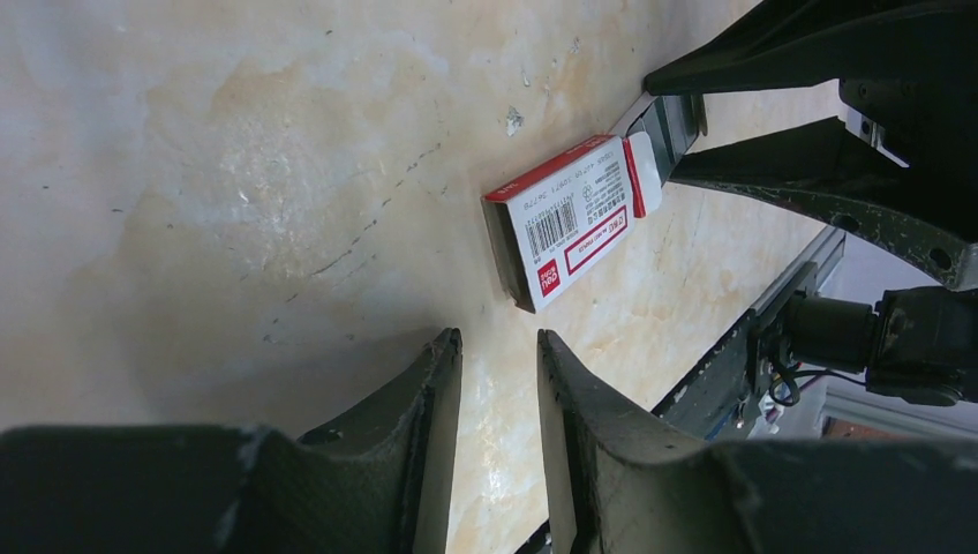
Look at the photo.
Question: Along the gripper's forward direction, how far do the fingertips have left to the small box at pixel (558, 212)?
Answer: 4.0 centimetres.

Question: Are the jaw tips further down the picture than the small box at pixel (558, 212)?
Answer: Yes.

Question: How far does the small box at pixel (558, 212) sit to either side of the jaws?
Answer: Right: 2.0 centimetres.

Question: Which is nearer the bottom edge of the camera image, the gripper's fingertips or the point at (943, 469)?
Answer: The point at (943, 469).

